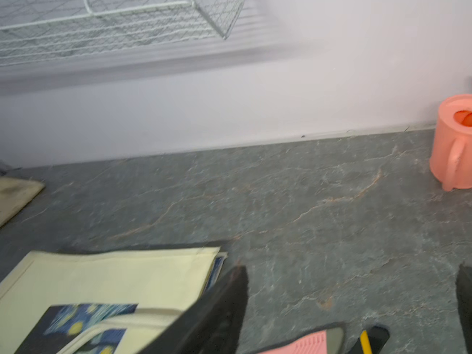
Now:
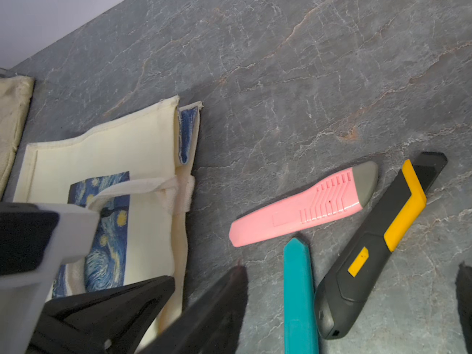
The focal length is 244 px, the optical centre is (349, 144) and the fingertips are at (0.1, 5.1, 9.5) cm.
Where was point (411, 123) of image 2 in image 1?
[368, 302]
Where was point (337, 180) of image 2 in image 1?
[313, 339]
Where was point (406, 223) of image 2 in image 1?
out of view
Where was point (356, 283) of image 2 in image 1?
out of view
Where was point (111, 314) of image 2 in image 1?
out of view
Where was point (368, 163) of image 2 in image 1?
[337, 328]
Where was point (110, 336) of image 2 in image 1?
out of view
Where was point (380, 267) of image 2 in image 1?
out of view
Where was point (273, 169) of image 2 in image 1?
[261, 322]
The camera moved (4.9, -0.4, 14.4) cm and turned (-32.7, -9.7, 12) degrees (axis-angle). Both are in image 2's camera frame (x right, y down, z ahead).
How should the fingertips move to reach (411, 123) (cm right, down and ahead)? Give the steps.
In image 1: (368, 302)
Lens distortion: small, but non-square pixels can throw off triangulation
Depth ~ 20.4 cm
Right of the camera = (x - centre x) * depth / focal length = (411 - 349) * 20.4 / 244 = 5.2 cm
Down from the camera = (y - centre y) * depth / focal length = (123 - 144) * 20.4 / 244 = -1.8 cm
Offset = (right, down, depth) - fingertips = (5.2, -1.8, 20.4) - (0.1, 5.1, 9.5) = (5.1, -6.9, 10.9) cm
Is that point where the fingertips would close? no
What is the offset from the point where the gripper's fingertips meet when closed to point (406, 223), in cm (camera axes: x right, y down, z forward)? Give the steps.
In image 1: out of view, so can't triangulate
Depth ~ 17.7 cm
Right of the camera ~ 4.2 cm
Down from the camera ~ 5.4 cm
Offset = (right, down, depth) - fingertips = (4.2, 5.4, 17.7) - (0.1, 5.1, 9.5) = (4.1, 0.3, 8.2) cm
Is that point where the fingertips would close? no
